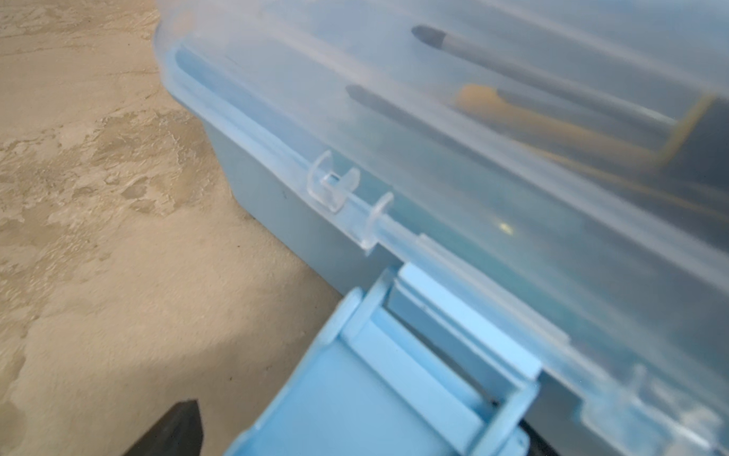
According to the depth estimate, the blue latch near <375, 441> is 3.0 inches from the camera.
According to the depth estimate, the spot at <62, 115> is 8.2 inches from the camera.
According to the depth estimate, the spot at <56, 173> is 7.3 inches from the camera.
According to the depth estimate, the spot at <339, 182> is 3.5 inches from the camera.
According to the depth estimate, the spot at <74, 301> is 5.8 inches from the camera.
